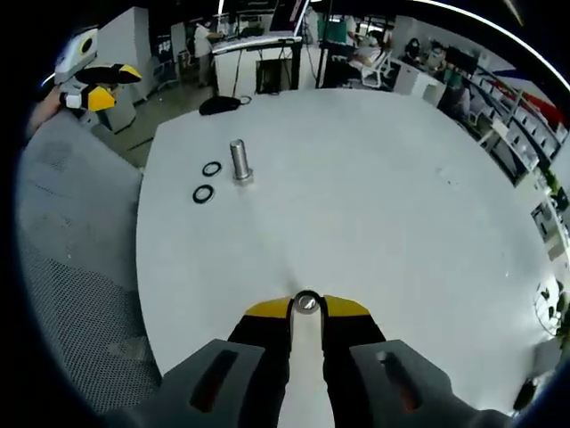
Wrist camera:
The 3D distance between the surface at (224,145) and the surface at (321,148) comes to 7.1 inches.
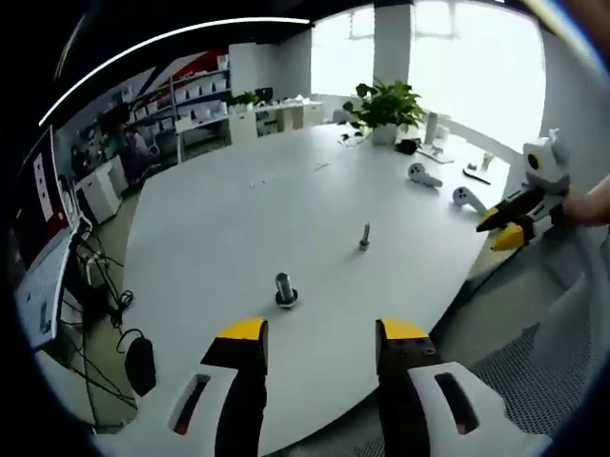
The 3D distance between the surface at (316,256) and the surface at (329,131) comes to 39.5 inches.
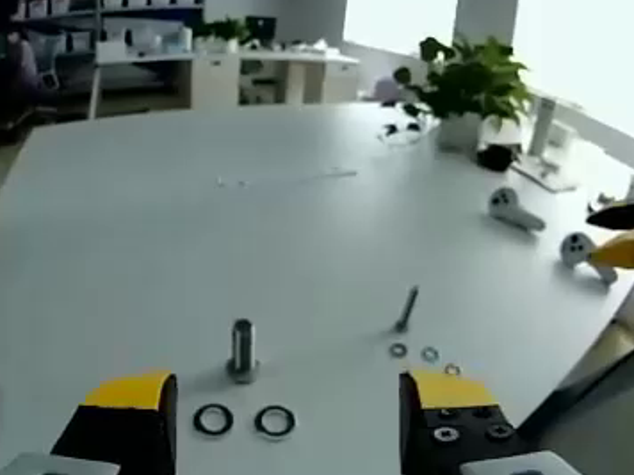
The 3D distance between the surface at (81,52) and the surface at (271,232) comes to 218.9 inches.
